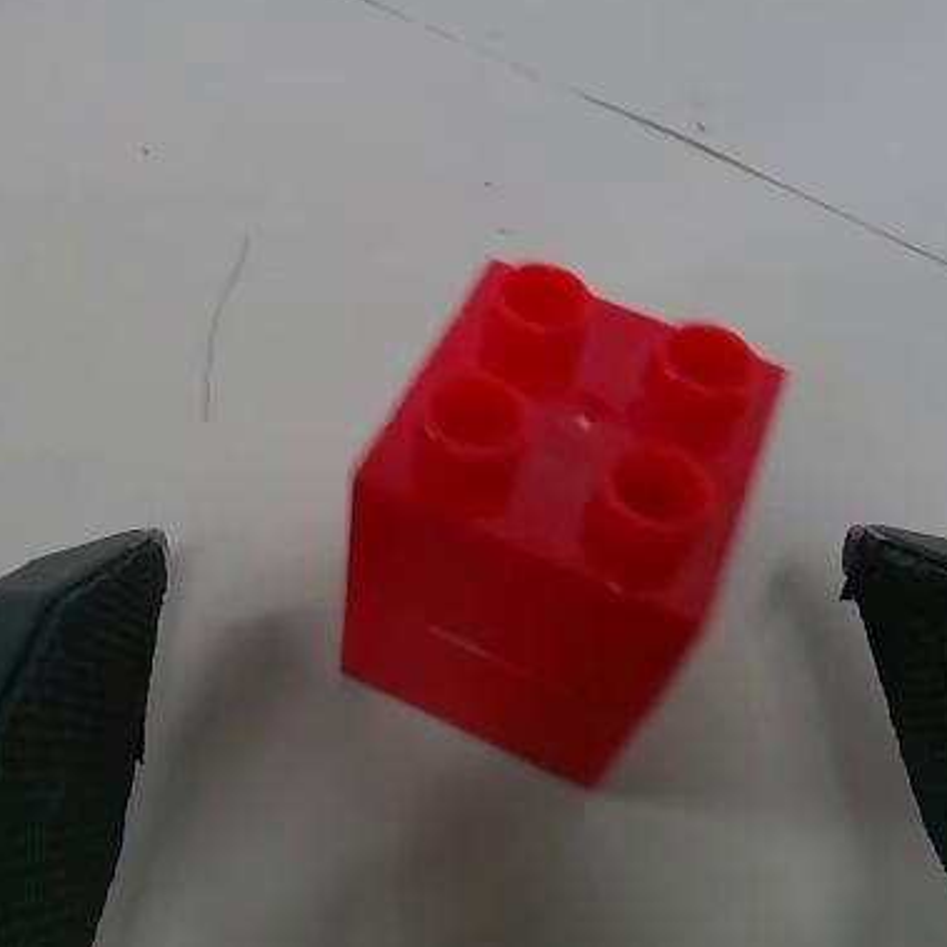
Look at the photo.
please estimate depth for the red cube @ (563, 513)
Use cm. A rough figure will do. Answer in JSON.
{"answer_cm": 8}
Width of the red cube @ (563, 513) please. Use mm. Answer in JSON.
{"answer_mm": 30}
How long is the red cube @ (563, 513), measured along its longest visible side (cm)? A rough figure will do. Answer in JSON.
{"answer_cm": 5}
